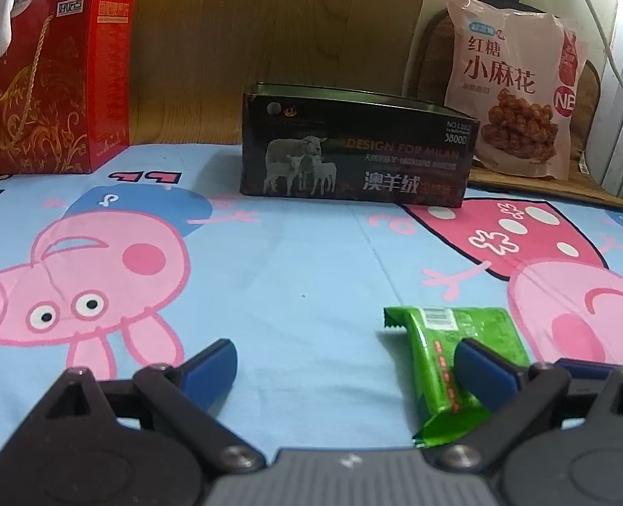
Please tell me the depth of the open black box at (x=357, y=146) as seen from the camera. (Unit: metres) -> Around 0.298 metres.
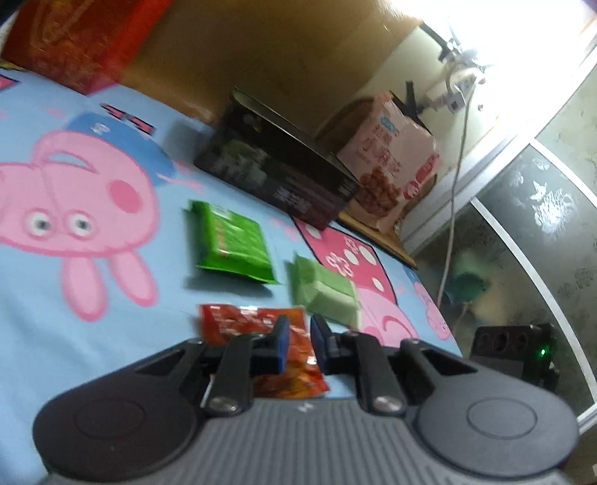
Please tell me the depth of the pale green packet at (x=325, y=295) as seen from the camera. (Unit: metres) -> Around 0.240 metres.
